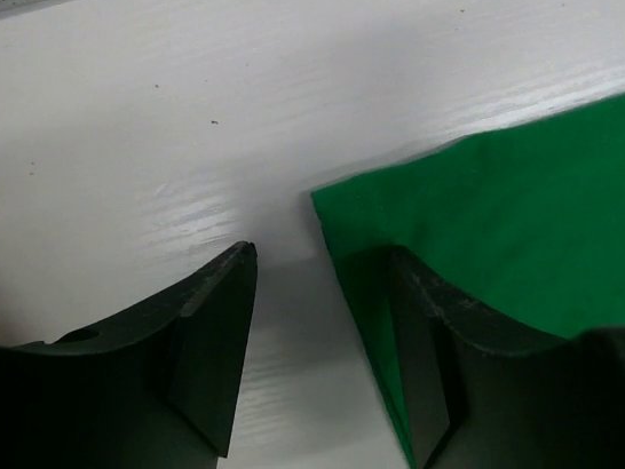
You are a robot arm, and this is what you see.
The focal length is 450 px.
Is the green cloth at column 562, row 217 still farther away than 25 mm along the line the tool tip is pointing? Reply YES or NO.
NO
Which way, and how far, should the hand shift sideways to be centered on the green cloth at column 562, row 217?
right by 0.08 m
